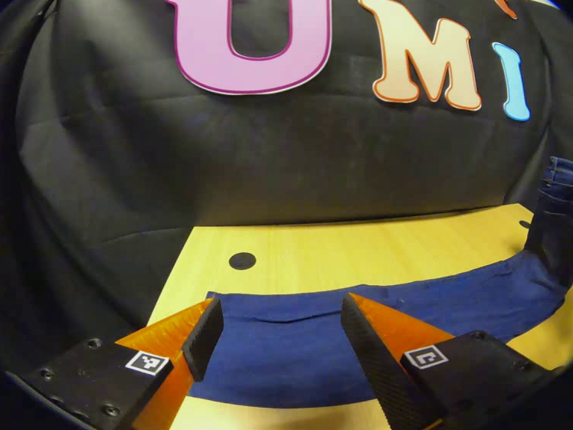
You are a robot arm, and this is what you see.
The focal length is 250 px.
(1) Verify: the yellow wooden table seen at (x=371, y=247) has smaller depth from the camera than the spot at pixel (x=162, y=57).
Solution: No.
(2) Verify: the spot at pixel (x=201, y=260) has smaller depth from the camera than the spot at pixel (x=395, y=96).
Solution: No.
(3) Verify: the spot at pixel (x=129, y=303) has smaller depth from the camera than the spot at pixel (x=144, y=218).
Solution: No.
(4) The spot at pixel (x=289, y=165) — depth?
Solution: Approx. 46.5 centimeters.
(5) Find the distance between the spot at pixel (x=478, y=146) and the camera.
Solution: Approx. 46.3 centimeters.
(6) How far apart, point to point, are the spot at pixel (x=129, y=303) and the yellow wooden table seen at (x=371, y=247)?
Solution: Approx. 77.4 centimeters.
